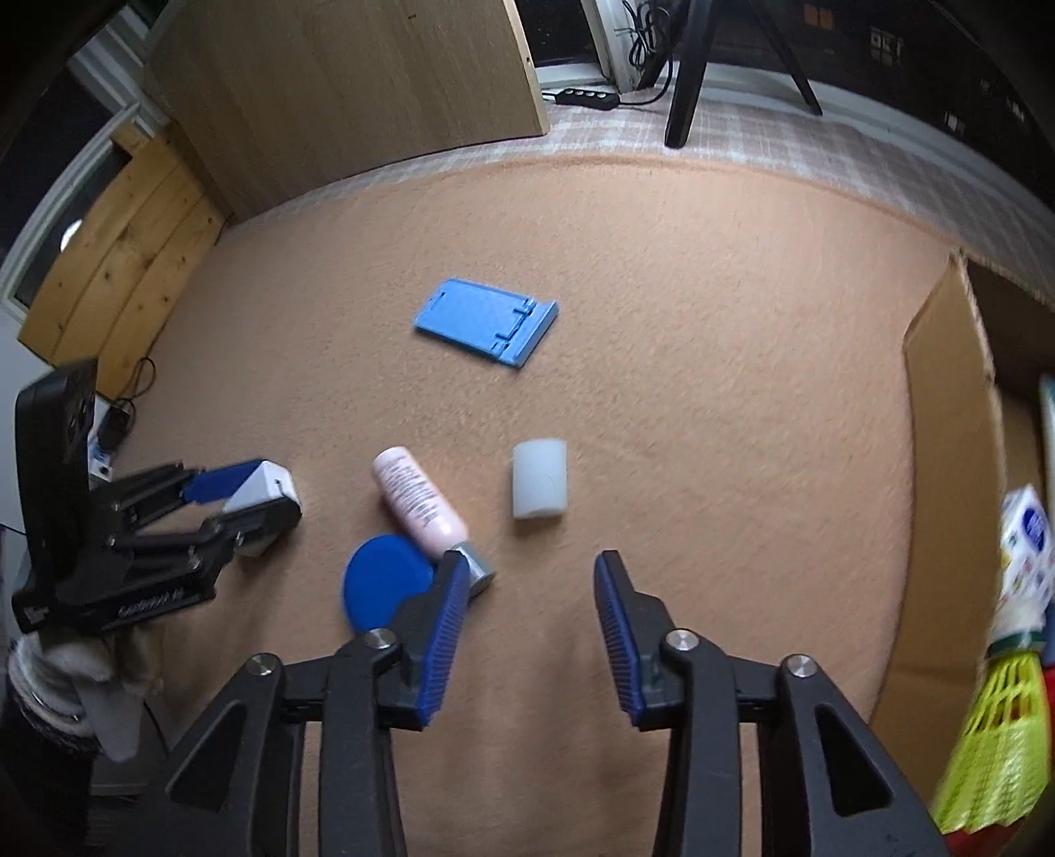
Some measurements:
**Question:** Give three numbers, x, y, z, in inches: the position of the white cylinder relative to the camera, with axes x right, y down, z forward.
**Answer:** (0.1, 0.4, 6.0)

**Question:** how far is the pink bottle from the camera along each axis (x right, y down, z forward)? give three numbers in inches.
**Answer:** (-1.8, 0.8, 6.3)

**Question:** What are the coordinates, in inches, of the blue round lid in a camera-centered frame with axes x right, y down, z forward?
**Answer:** (-2.3, 2.1, 6.0)

